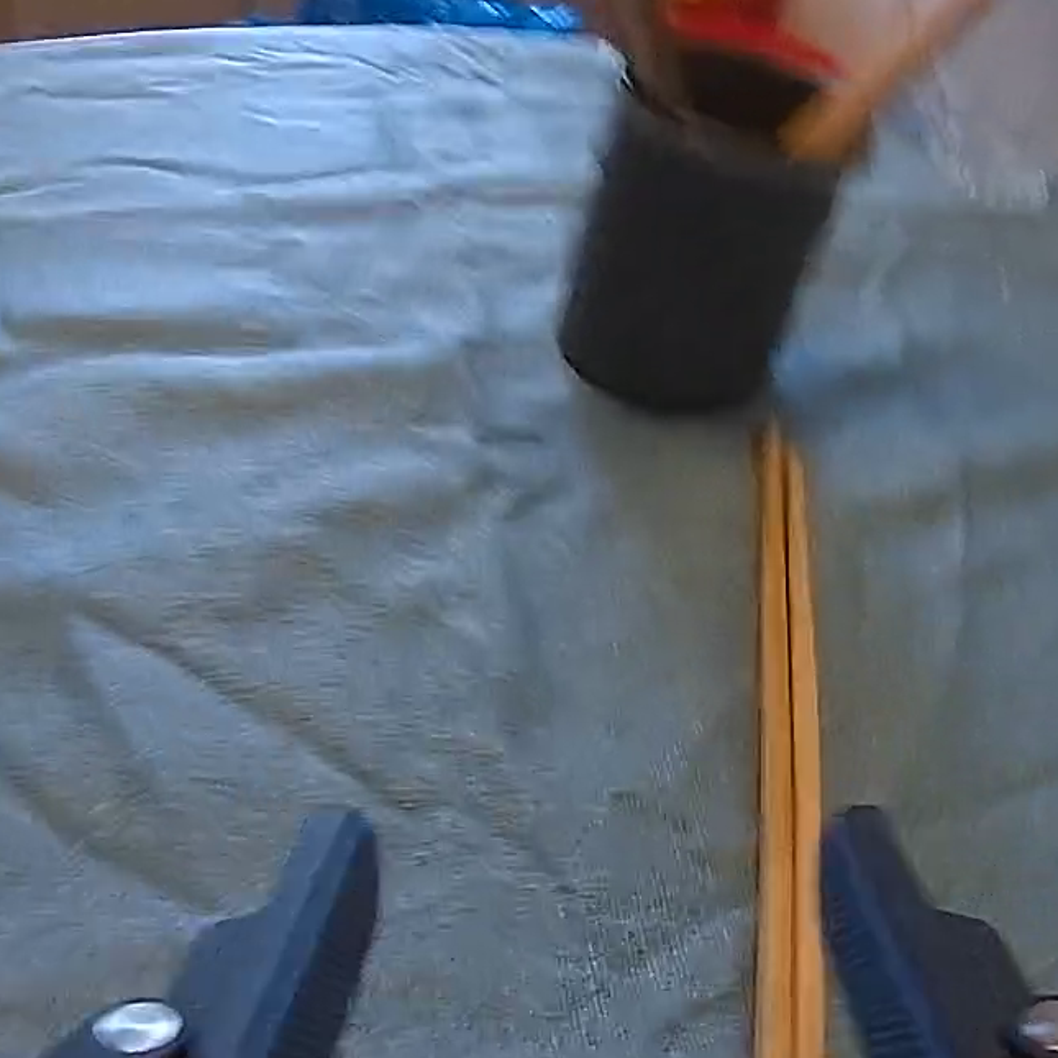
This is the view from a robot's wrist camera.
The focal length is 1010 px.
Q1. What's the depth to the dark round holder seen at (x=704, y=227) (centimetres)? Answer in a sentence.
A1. The dark round holder seen at (x=704, y=227) appears at a camera distance of 27.2 centimetres.

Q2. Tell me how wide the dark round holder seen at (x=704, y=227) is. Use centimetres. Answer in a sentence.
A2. A gripper closing on the dark round holder seen at (x=704, y=227) needs an opening of about 6.8 centimetres.

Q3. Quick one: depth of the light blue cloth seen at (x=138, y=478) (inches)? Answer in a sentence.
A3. Along the camera's viewing axis, the light blue cloth seen at (x=138, y=478) is 10.3 inches out.

